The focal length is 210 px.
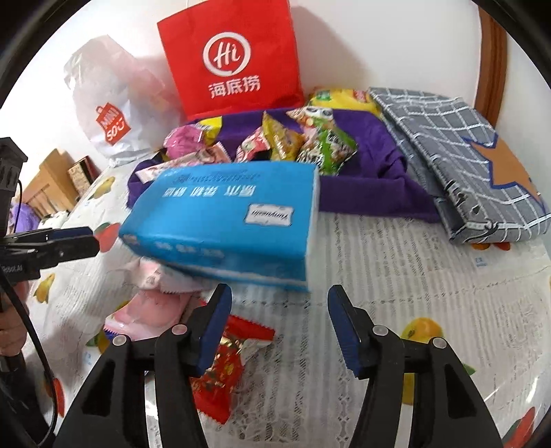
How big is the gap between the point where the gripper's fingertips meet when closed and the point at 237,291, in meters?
0.04

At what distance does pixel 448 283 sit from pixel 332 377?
11.9 cm

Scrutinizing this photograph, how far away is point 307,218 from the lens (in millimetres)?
119

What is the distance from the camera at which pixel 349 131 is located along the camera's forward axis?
29.0 cm

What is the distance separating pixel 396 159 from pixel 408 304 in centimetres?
14.1

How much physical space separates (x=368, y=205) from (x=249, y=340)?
150 millimetres

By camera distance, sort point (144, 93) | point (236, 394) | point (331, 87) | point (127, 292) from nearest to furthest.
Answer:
point (236, 394), point (127, 292), point (144, 93), point (331, 87)

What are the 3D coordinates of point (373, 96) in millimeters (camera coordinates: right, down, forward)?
(153, -225, 268)

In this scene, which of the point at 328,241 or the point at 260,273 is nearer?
the point at 260,273

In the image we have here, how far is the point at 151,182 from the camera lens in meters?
0.18

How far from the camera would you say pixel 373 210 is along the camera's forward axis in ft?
0.60

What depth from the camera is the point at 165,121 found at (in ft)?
1.12

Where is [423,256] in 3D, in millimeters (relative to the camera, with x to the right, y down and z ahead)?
(123, 19, 152)

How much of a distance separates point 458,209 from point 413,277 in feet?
0.25

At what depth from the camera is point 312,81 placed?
0.36 metres

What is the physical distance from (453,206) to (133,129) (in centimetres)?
52.6

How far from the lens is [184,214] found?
133mm

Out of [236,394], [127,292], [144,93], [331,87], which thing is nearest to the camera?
[236,394]

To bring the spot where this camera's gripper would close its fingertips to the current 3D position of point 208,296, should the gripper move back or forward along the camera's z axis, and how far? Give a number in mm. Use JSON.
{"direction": "forward", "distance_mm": 27}

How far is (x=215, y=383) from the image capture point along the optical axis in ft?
0.31

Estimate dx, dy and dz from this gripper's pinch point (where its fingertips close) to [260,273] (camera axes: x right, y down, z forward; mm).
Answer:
(-13, -12, 2)

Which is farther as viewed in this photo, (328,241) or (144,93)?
(144,93)

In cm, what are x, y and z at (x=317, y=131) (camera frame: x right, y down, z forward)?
(3.8, -10.5, 19.5)

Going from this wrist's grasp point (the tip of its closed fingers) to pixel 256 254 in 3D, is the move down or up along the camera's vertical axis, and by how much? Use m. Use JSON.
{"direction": "up", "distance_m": 0.026}

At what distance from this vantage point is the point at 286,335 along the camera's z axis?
0.13 meters

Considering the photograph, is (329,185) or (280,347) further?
(329,185)

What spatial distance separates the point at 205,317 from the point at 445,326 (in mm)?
162
